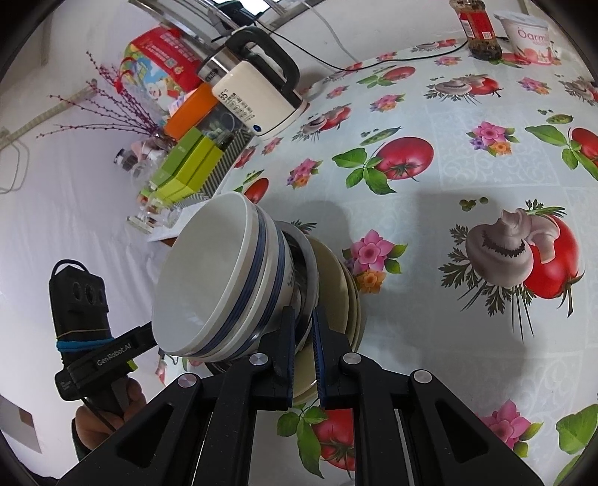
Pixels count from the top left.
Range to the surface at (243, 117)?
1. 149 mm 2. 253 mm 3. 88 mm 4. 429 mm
4
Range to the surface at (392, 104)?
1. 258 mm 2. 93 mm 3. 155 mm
1
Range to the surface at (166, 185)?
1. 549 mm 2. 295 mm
1
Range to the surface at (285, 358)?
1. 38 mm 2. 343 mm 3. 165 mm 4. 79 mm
4
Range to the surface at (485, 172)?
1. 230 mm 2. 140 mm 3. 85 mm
2
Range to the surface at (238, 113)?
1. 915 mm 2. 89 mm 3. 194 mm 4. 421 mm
4
